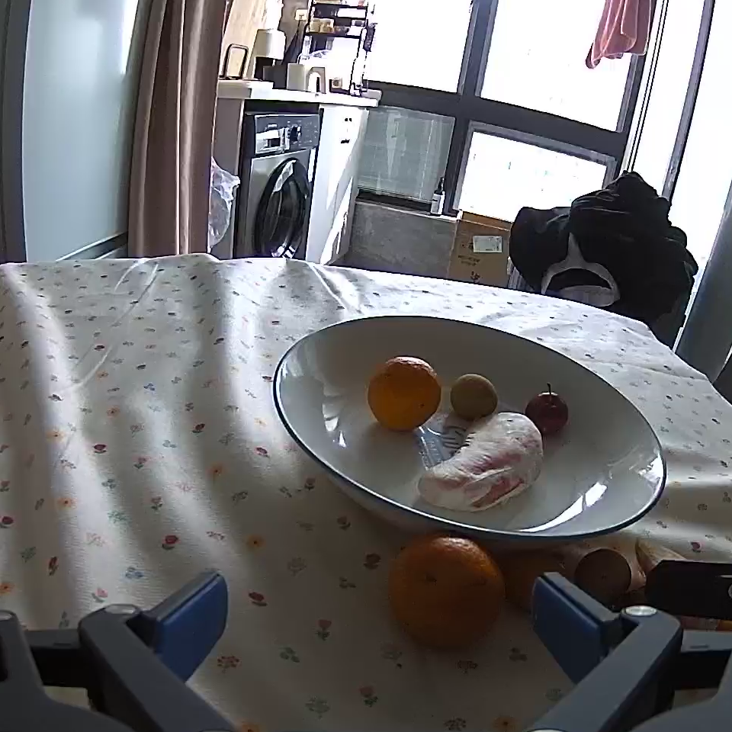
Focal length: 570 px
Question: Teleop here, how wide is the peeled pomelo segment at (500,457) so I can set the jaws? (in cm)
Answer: 3.5

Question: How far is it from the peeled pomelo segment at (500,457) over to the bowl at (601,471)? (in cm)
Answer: 6.4

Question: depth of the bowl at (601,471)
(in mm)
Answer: 287

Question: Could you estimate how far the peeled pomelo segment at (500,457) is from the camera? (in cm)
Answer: 26.7

